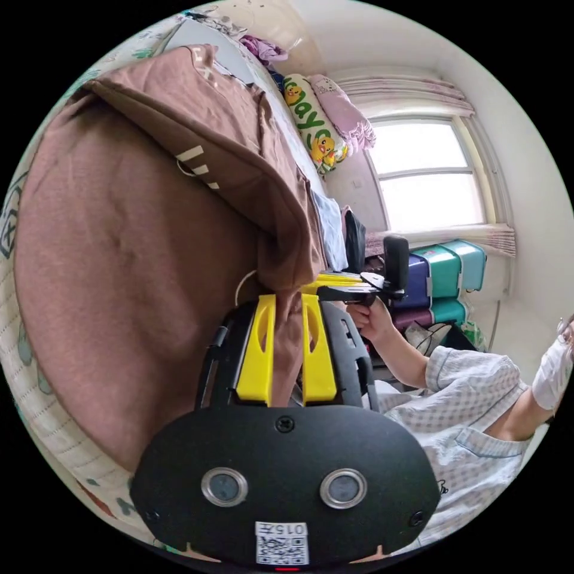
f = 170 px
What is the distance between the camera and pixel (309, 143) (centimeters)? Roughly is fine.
91 cm.

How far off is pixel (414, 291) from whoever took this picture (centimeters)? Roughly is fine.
104 cm.

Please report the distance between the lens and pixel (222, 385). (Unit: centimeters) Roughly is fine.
6 cm.

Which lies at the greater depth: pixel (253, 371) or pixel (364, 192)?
Pixel (364, 192).

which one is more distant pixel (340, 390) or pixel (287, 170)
Pixel (287, 170).

